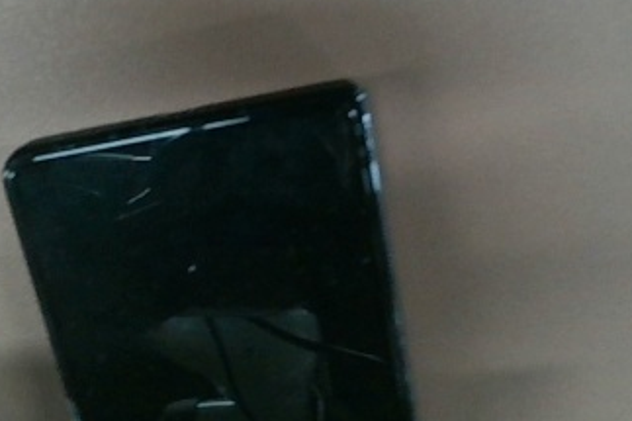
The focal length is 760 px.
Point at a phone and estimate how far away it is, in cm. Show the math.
Position in the image: (204, 243)
Edge pixels: (75, 409), (404, 358)
Apparent size = sqrt((404 - 75)^2 + (409 - 358)^2) = 333 px
Actual size: about 6.8 cm
Depth = focal length * actual size / apparent size = 760 * 6.8 / 333 = 15.5 cm
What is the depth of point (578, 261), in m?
0.16
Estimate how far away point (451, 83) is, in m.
0.15
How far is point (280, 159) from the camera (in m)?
0.14
